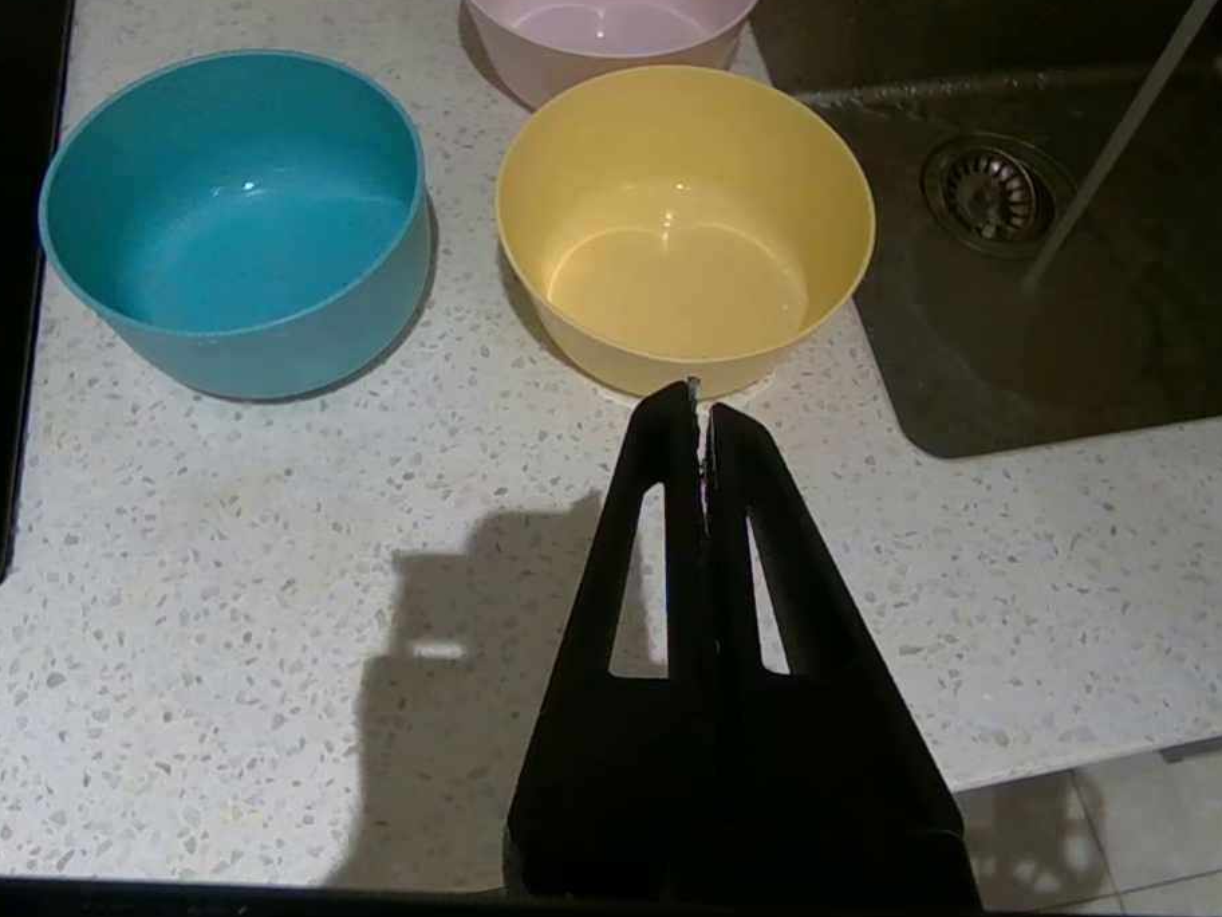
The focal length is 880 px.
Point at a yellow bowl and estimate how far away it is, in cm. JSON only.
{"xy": [686, 223], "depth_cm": 33.8}
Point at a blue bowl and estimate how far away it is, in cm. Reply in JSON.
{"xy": [243, 215], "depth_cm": 32.8}
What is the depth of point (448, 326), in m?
0.321
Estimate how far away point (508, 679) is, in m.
0.268
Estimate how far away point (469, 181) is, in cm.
34.9
